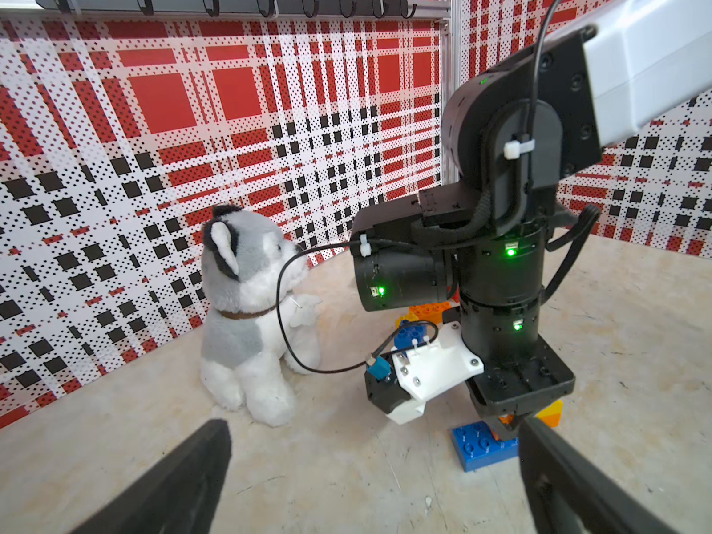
1. The blue brick @ (x=479, y=451) is the goal: which vertical direction on screen gets the stuffed dog @ (x=248, y=251) there?
down
2. In this wrist-camera shot, is the blue brick @ (x=479, y=451) to the right or the left of the stuffed dog @ (x=248, y=251)?
right
